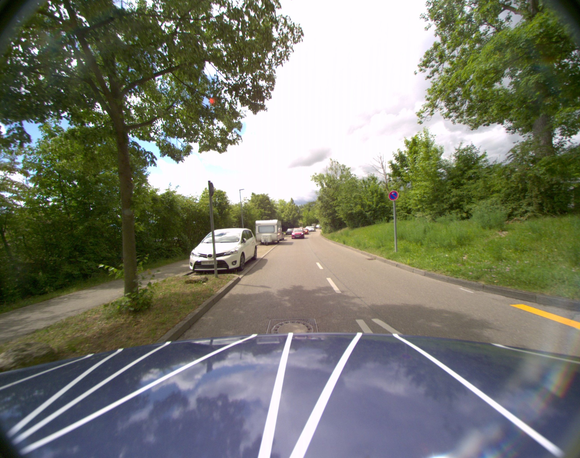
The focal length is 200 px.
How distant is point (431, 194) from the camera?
14.0 m

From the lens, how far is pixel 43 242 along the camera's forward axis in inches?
236

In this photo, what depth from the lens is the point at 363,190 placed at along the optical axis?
24.3 meters

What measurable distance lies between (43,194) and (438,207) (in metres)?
18.3

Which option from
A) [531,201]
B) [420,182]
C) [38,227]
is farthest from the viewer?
[420,182]

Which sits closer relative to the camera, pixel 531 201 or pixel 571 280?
pixel 571 280

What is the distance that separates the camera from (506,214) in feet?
30.0

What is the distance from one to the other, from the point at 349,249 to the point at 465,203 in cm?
724

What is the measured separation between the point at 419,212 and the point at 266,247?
43.7 feet

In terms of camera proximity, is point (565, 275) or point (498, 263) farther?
point (498, 263)

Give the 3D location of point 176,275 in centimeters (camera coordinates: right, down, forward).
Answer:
(-426, 166, 760)

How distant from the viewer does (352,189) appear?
24.6 metres

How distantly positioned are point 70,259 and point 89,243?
2.41ft

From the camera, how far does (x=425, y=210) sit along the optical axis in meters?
16.0

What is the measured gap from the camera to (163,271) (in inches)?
327

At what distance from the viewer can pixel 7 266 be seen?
5180 mm

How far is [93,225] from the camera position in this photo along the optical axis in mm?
6834

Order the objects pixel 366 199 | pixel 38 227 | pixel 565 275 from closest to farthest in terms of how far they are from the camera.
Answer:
pixel 565 275
pixel 38 227
pixel 366 199

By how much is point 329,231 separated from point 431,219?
2006 cm

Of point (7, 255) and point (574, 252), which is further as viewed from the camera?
point (7, 255)

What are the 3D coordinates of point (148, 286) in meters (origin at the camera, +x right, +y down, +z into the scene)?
(-2.49, 0.96, 3.54)

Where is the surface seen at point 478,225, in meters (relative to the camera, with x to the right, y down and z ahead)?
(8.39, -0.26, 9.15)

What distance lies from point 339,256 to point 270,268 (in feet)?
16.3
